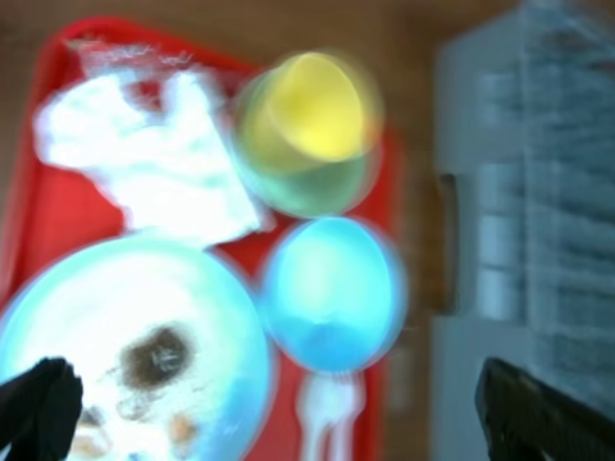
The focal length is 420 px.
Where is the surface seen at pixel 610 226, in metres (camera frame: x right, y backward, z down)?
(0.385, -0.553, -0.006)

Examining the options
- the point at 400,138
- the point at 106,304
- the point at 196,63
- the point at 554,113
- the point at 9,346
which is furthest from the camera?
the point at 554,113

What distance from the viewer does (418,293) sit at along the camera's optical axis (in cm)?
42.7

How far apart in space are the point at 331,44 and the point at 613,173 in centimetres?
42.5

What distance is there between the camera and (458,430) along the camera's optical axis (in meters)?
0.406

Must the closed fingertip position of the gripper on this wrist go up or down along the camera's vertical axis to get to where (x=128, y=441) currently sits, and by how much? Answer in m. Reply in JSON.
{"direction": "down", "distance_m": 0.110}

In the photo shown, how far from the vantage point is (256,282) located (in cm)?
33.7

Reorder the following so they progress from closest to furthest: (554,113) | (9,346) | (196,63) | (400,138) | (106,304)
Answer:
(9,346) < (106,304) < (196,63) < (400,138) < (554,113)

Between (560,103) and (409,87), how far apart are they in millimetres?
217

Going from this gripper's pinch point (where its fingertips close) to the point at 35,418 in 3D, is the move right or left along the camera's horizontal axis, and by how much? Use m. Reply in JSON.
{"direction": "left", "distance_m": 0.045}

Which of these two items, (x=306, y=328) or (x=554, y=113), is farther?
(x=554, y=113)

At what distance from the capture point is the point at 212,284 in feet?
1.010

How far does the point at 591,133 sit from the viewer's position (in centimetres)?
55.7

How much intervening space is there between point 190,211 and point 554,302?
15.78 inches

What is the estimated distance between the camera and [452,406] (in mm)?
416

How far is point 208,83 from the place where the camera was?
1.024ft

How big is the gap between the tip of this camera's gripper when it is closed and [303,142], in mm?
204

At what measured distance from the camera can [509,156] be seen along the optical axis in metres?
0.404

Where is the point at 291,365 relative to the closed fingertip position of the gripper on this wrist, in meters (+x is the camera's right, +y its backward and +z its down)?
(-0.006, -0.250, 0.078)

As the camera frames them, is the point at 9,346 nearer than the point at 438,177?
Yes

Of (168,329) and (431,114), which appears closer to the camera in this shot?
(168,329)

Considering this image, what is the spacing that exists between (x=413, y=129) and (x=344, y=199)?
0.540ft

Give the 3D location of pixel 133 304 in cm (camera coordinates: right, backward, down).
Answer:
(-12.1, -28.2, 5.1)

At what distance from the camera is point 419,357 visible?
41.8 centimetres

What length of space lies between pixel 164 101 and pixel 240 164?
0.237 feet

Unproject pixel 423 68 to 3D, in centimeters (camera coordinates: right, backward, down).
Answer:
(12.8, -47.0, -18.0)

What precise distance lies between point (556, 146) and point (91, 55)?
20.21 inches
